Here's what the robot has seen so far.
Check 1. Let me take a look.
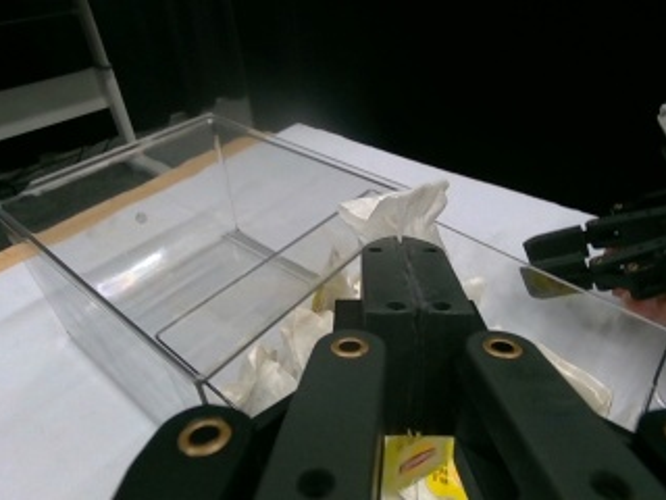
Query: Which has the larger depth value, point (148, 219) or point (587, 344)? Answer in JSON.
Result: {"result": "point (148, 219)"}
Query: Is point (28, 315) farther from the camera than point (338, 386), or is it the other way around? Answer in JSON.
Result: {"result": "point (28, 315)"}
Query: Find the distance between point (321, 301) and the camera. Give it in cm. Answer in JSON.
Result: {"result_cm": 24.2}
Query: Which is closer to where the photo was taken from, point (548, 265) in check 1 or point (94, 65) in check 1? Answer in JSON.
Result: {"result": "point (548, 265) in check 1"}
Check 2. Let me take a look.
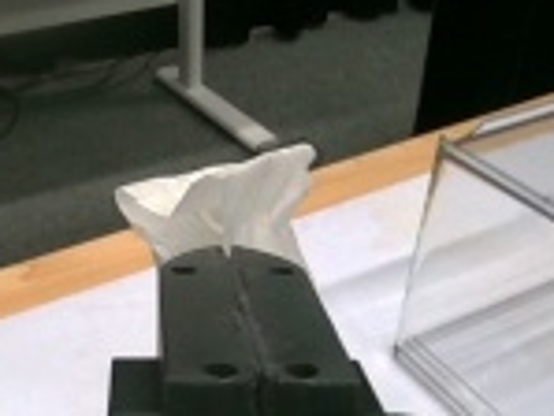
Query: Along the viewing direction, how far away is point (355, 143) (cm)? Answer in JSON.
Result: {"result_cm": 194.5}
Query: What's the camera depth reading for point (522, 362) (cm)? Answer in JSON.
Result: {"result_cm": 31.3}
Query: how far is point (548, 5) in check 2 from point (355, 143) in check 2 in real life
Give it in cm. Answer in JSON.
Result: {"result_cm": 63.6}
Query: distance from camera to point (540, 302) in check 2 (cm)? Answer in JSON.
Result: {"result_cm": 29.8}
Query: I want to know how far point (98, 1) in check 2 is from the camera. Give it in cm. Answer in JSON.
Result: {"result_cm": 189.2}
